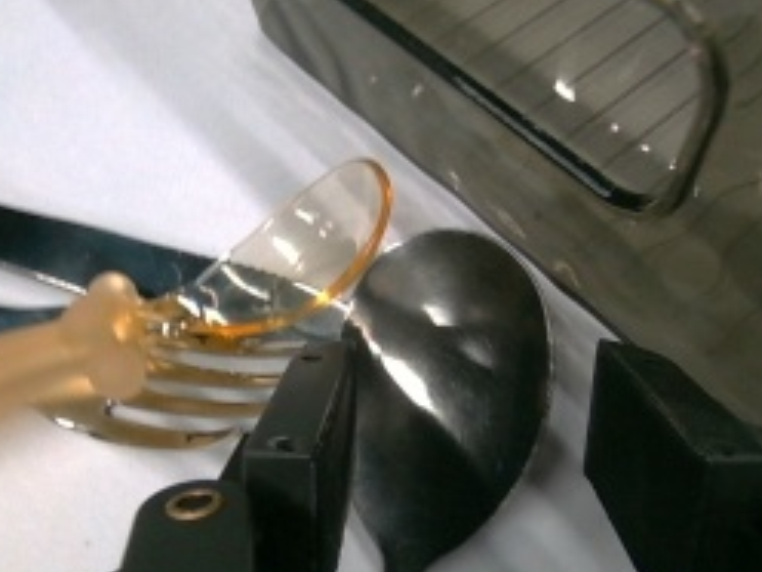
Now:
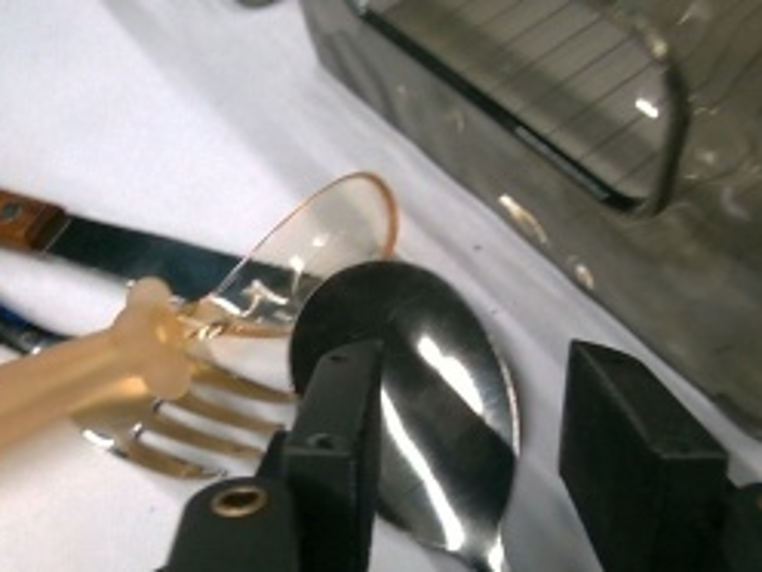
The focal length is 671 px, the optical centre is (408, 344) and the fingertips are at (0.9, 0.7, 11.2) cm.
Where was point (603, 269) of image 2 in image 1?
[591, 267]
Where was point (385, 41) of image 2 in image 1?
[347, 11]
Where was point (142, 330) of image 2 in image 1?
[97, 326]
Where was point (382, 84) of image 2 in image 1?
[340, 59]
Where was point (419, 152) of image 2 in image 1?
[379, 136]
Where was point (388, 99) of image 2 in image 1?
[346, 76]
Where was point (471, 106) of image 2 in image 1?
[450, 87]
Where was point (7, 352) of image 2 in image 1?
out of view
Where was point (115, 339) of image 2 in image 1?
[65, 334]
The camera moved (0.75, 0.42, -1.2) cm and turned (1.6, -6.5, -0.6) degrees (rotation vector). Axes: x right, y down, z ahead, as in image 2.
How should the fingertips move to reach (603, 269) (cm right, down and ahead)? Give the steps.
In image 1: (591, 267)
Lens distortion: small
With the camera's turn undone = (591, 267) rotated by (-1.6, 6.5, 0.6) degrees = (676, 286)
Parallax in x = 676 - 603 = 73 px
Pixels from centre = 676 - 408 = 268 px
Depth = (focal length * move right - pixels from centre * move ahead) / parallax = (671 * 0.75 - 268 * (-1.2)) / 73 = (503.25 - (-321.6)) / 73 = 824.85 / 73 = 11.3 cm
Right of the camera = (x - centre x) * depth / focal length = (603 - 408) * 11.3 / 671 = 3.3 cm
Down from the camera = (y - centre y) * depth / focal length = (269 - 344) * 11.3 / 671 = -1.3 cm
From the fingertips = (right, down, depth) - fingertips = (3.3, -1.3, 11.3) - (0.9, 0.7, 11.2) = (2.4, -2.0, 0.1) cm
If I closed now, would that point be between the fingertips? no
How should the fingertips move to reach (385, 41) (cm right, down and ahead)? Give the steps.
In image 1: (347, 11)
Lens distortion: small
With the camera's turn undone = (347, 11) rotated by (-1.6, 6.5, 0.6) degrees = (427, 35)
Parallax in x = 427 - 385 = 42 px
Pixels from centre = 427 - 408 = 19 px
Depth = (focal length * move right - pixels from centre * move ahead) / parallax = (671 * 0.75 - 19 * (-1.2)) / 42 = (503.25 - (-22.8)) / 42 = 526.05 / 42 = 12.5 cm
Right of the camera = (x - centre x) * depth / focal length = (385 - 408) * 12.5 / 671 = -0.4 cm
Down from the camera = (y - centre y) * depth / focal length = (41 - 344) * 12.5 / 671 = -5.6 cm
From the fingertips = (right, down, depth) - fingertips = (-0.4, -5.6, 12.5) - (0.9, 0.7, 11.2) = (-1.3, -6.3, 1.3) cm
If I closed now, would that point be between the fingertips? no
